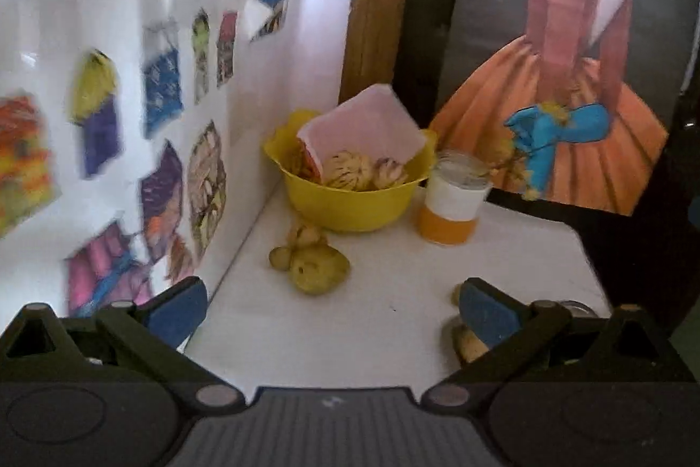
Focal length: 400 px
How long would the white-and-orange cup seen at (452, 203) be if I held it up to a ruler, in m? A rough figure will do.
close to 0.12 metres

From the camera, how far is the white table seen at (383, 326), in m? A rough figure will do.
About 0.38 metres from the camera.

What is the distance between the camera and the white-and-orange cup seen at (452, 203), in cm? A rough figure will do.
Maybe 47 centimetres.

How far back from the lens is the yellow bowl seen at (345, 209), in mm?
The depth is 454 millimetres.

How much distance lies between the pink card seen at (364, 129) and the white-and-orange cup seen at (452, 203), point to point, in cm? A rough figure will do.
Just about 14 centimetres.

